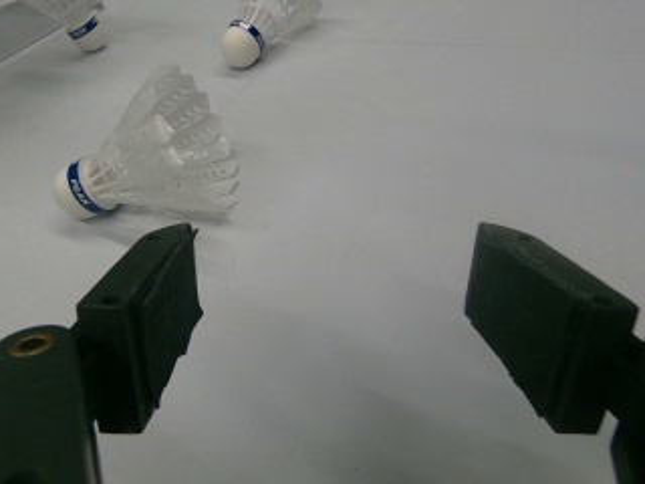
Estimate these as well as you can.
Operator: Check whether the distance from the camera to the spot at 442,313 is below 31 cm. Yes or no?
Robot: Yes.
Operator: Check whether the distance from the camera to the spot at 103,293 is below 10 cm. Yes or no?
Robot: Yes.
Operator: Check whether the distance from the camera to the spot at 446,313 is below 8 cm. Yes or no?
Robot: No.
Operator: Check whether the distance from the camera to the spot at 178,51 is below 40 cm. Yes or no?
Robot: Yes.
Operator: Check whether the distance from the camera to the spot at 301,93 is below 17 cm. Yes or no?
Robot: No.
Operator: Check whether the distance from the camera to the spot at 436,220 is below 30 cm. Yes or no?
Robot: Yes.
